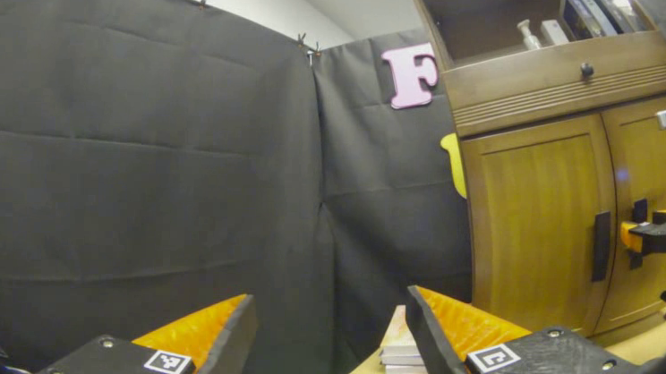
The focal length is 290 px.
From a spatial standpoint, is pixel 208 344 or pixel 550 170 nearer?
pixel 208 344

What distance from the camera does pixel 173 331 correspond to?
0.091 m

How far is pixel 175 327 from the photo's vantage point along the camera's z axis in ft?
0.310

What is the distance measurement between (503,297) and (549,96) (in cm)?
34.1

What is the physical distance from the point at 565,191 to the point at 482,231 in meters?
0.139

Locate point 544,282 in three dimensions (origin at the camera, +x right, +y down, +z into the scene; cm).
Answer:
(31.0, 17.1, 31.6)

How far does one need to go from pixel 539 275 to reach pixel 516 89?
0.310m

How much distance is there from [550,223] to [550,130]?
146 millimetres

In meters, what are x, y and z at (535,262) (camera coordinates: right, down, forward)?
(0.290, 0.134, 0.326)

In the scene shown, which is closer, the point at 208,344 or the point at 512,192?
the point at 208,344

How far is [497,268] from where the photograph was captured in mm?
358

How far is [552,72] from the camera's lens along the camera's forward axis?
0.294 metres

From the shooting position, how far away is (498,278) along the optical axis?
356mm

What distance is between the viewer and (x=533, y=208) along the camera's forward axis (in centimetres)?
32.8

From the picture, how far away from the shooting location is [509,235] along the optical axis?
0.349 metres

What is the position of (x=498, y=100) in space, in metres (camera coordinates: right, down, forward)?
(0.241, -0.134, 0.347)

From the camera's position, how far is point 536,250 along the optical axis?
32.5cm

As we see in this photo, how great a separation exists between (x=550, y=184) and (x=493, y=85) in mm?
183

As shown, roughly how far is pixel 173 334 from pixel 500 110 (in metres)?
0.441

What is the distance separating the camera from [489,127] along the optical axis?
0.358m
